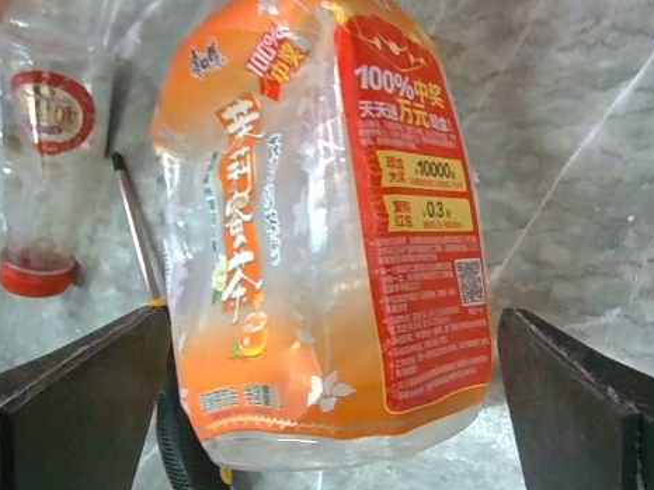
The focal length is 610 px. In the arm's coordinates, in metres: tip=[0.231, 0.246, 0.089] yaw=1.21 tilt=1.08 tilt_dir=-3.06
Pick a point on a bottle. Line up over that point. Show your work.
Bottle: at (334, 339)
Where the gripper would land: (332, 320)
Offset right in the image ≈ 0.002 m
Offset up in the image ≈ -0.005 m
Image right, in the arm's axes = (cos(yaw), sin(yaw)) = (cos(1.21), sin(1.21)) = (0.353, 0.936)
Image up, in the arm's axes = (-sin(yaw), cos(yaw)) = (-0.936, 0.353)
Move = offset right · image right + offset up · image up = 0.002 · (0.353, 0.936) + (-0.005) · (-0.936, 0.353) = (0.005, 0.000) m
New position = tip + move = (0.231, 0.246) + (0.005, 0.000) = (0.236, 0.246) m
Distance to move = √(0.005² + 0.000²) = 0.005 m
Already lined up (within 0.02 m)? 0.005 < 0.02, so yes
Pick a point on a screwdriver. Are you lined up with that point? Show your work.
Screwdriver: at (198, 479)
Where the gripper would land: (332, 320)
Offset right in the image ≈ -0.124 m
Offset up in the image ≈ -0.077 m
Image right, in the arm's axes = (cos(yaw), sin(yaw)) = (cos(1.21), sin(1.21)) = (0.353, 0.936)
Image up, in the arm's axes = (-sin(yaw), cos(yaw)) = (-0.936, 0.353)
Move = offset right · image right + offset up · image up = -0.124 · (0.353, 0.936) + (-0.077) · (-0.936, 0.353) = (0.028, -0.143) m
New position = tip + move = (0.231, 0.246) + (0.028, -0.143) = (0.259, 0.103) m
Distance to move = √(0.028² + (-0.143)²) = 0.146 m
Lined up (within 0.02 m)? 0.146 ≥ 0.02, so no
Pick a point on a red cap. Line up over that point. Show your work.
Red cap: at (28, 282)
Where the gripper would land: (332, 320)
Offset right in the image ≈ -0.269 m
Offset up in the image ≈ 0.008 m
Image right, in the arm's axes = (cos(yaw), sin(yaw)) = (cos(1.21), sin(1.21)) = (0.353, 0.936)
Image up, in the arm's axes = (-sin(yaw), cos(yaw)) = (-0.936, 0.353)
Move = offset right · image right + offset up · image up = -0.269 · (0.353, 0.936) + 0.008 · (-0.936, 0.353) = (-0.102, -0.249) m
New position = tip + move = (0.231, 0.246) + (-0.102, -0.249) = (0.129, -0.003) m
Distance to move = √((-0.102)² + (-0.249)²) = 0.269 m
Already lined up (within 0.02 m)? 0.269 ≥ 0.02, so no
